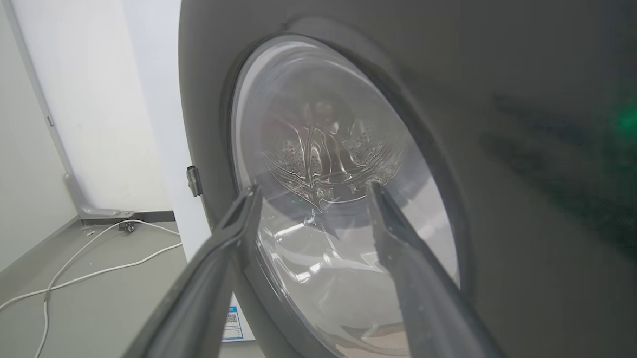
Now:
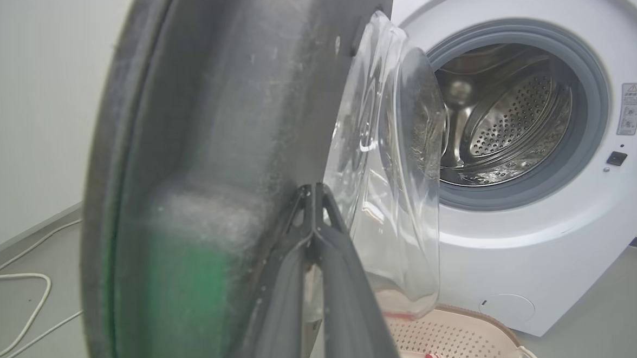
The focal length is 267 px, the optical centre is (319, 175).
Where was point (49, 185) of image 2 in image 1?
out of view
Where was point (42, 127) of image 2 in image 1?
out of view
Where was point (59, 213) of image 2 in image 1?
out of view
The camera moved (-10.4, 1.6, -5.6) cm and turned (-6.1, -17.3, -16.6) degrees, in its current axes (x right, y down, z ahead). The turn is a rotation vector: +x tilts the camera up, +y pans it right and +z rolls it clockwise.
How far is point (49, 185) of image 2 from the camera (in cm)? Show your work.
Match in image 1: out of view, so can't triangulate
Estimated depth: about 74.2 cm
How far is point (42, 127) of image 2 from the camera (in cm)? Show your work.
Match in image 1: out of view, so can't triangulate
Estimated depth: about 67.3 cm
